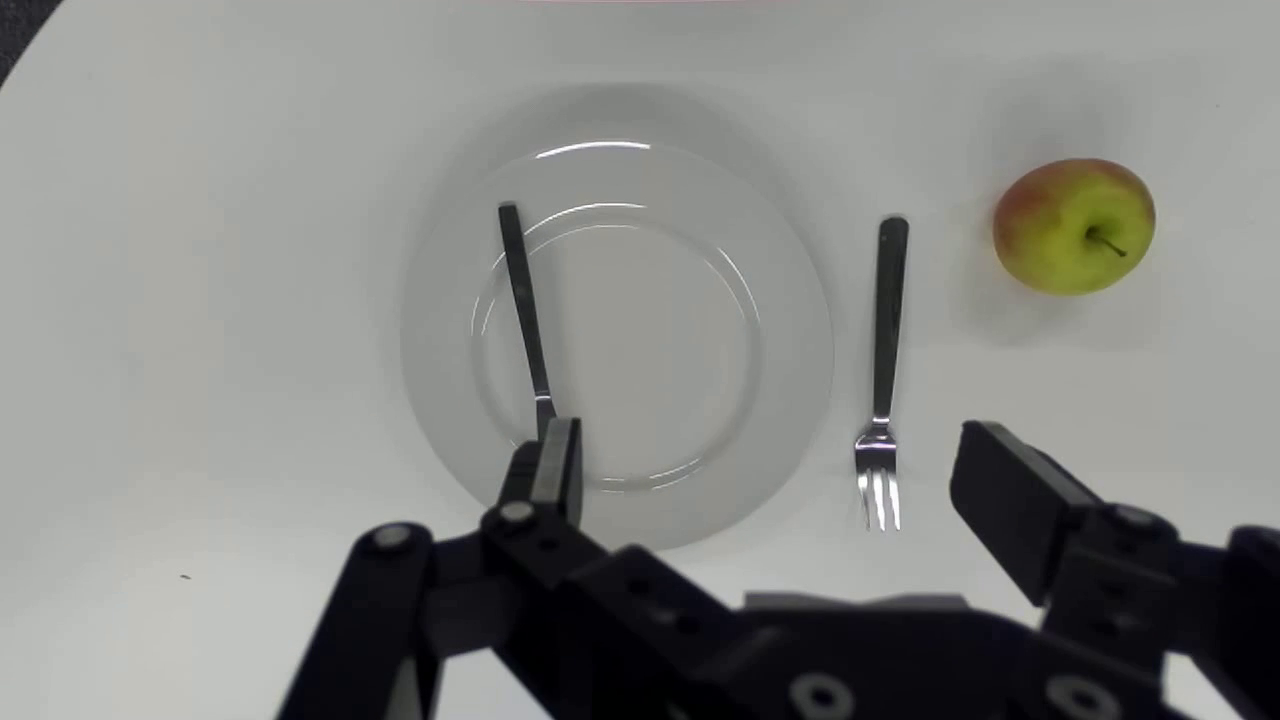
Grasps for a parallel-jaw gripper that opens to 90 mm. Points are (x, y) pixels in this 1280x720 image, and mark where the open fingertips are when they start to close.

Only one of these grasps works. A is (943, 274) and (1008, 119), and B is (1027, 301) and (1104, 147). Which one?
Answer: B

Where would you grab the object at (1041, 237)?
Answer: [[1030, 310], [1094, 137]]

